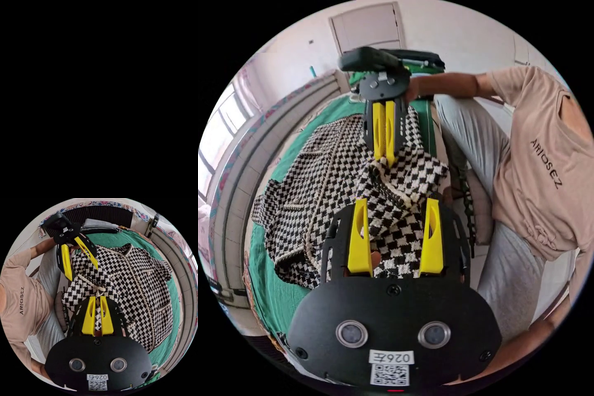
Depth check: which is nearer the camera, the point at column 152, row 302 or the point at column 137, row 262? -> The point at column 152, row 302
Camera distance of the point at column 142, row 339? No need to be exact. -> Approximately 8 inches
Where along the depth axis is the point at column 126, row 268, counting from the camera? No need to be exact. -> Approximately 11 inches
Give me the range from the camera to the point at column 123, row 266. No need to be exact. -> Approximately 11 inches
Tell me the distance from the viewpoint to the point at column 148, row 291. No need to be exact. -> Approximately 10 inches
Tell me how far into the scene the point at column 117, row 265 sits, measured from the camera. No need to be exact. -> Approximately 11 inches
